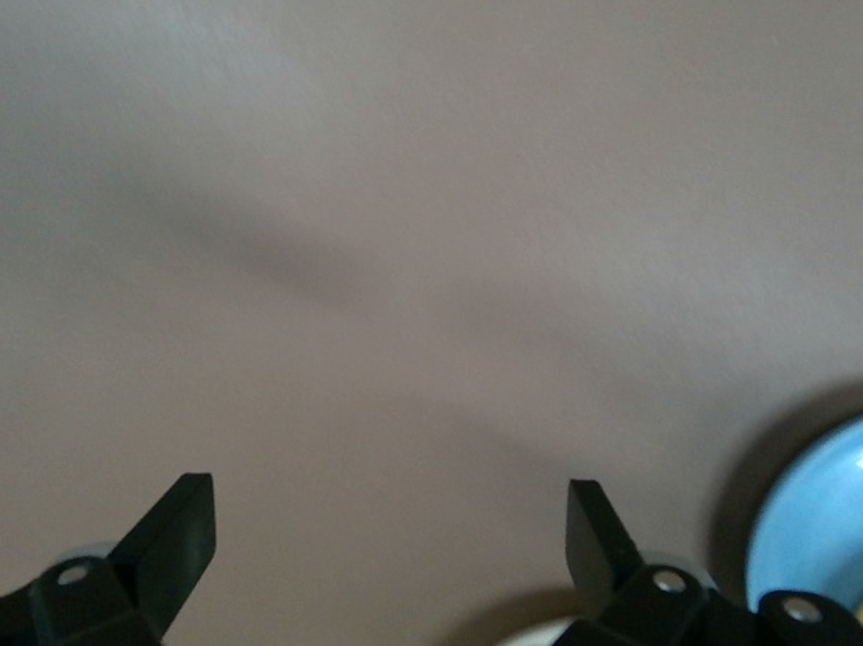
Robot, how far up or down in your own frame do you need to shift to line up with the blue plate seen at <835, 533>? 9.7 centimeters down
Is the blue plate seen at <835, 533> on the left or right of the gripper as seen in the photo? right
